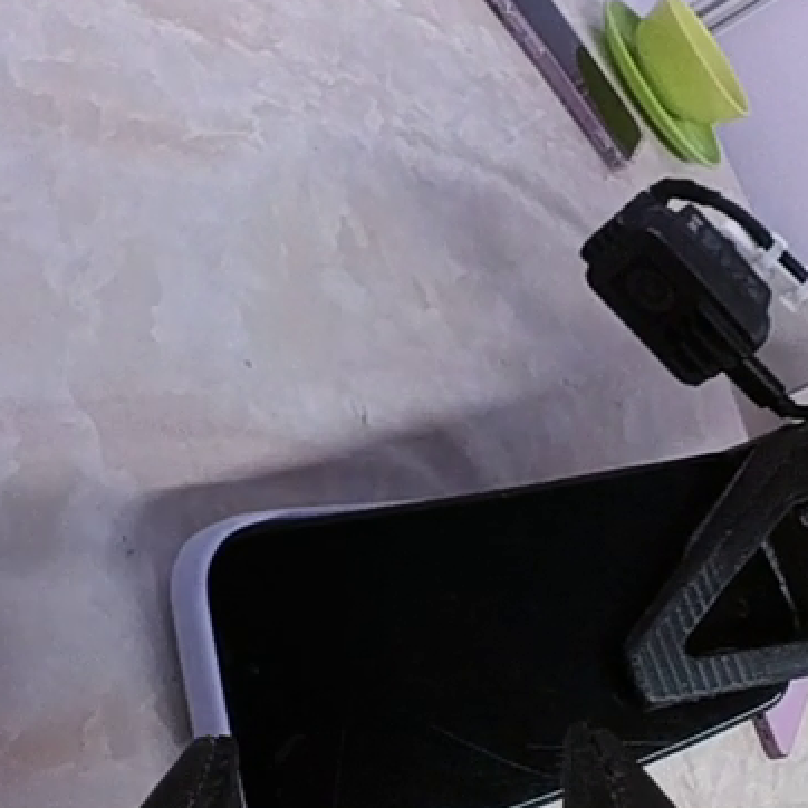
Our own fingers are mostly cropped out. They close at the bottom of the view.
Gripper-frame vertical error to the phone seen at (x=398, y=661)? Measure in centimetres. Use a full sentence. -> The up/down move of the end effector in its own frame that lines it up with the phone seen at (x=398, y=661) is 2.8 centimetres down.
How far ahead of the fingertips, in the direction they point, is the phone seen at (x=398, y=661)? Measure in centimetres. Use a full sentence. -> The fingertips would come level with the phone seen at (x=398, y=661) after a forward move of 4.7 centimetres.
